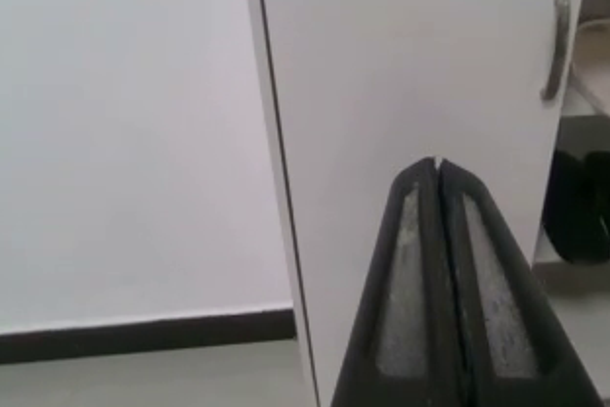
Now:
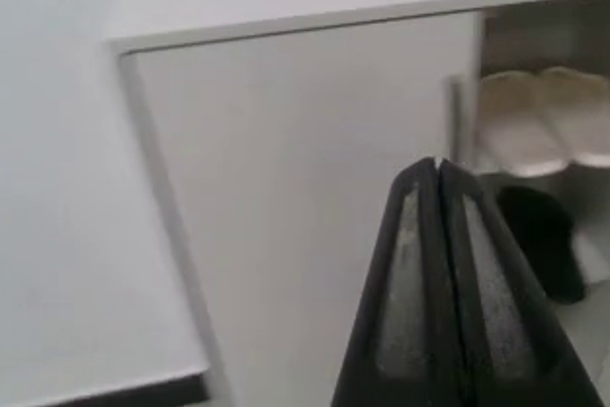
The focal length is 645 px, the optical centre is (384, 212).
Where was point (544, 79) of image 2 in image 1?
out of view
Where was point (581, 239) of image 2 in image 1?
out of view
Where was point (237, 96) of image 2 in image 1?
out of view
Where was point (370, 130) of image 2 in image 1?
[476, 44]
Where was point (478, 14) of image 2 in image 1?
out of view
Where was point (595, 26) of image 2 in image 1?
out of view
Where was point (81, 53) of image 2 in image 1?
out of view
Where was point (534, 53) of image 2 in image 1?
out of view
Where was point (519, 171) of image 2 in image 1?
out of view
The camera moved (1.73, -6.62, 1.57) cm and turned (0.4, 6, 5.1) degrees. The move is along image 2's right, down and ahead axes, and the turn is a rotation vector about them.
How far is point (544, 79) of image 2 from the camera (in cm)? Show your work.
Match in image 1: out of view, so can't triangulate
Depth ≈ 69.6 cm
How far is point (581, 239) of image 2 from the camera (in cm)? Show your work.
Match in image 1: out of view, so can't triangulate
Depth ≈ 86.2 cm
